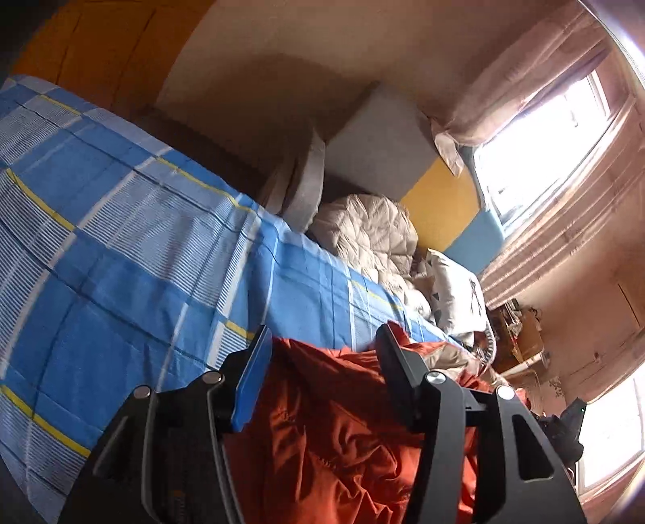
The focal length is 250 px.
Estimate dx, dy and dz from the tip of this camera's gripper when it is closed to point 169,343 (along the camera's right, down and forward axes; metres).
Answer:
(-0.110, 0.019, 0.024)

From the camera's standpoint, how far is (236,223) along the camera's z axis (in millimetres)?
269

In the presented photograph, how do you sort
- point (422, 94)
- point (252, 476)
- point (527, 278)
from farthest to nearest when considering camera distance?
point (527, 278)
point (422, 94)
point (252, 476)

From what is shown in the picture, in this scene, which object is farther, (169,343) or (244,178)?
(244,178)

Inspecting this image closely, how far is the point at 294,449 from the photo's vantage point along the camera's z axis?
147 millimetres

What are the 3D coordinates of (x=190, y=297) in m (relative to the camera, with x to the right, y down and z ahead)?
(-0.106, 0.022, 0.187)

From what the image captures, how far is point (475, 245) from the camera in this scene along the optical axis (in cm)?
109.8

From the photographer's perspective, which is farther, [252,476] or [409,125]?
[409,125]

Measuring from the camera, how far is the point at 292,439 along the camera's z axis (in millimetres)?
152

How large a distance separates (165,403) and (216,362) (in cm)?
11.8

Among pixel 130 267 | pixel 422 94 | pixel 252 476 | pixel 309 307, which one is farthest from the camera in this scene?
pixel 422 94

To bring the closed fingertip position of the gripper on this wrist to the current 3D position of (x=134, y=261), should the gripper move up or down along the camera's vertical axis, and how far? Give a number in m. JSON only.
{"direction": "up", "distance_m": 0.042}

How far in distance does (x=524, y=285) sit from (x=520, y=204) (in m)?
0.61

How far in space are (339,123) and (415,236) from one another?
19.61 inches

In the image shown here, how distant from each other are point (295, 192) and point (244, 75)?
857 millimetres

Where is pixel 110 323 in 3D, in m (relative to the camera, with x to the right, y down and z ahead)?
(-0.149, 0.038, 0.128)

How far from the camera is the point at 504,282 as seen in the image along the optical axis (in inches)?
52.91

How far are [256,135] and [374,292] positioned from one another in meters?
0.99

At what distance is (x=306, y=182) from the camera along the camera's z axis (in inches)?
19.75

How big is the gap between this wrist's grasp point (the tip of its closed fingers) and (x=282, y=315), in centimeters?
12.0

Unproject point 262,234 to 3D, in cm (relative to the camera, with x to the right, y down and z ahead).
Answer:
(-6.7, -4.3, 28.8)

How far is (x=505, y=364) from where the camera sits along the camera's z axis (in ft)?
4.95

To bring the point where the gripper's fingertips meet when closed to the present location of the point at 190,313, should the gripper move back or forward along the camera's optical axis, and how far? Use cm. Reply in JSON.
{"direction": "forward", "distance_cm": 4.8}

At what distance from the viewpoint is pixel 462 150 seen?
881mm

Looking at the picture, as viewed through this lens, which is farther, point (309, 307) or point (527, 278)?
point (527, 278)

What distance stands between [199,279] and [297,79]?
1.06m

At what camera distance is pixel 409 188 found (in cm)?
88.9
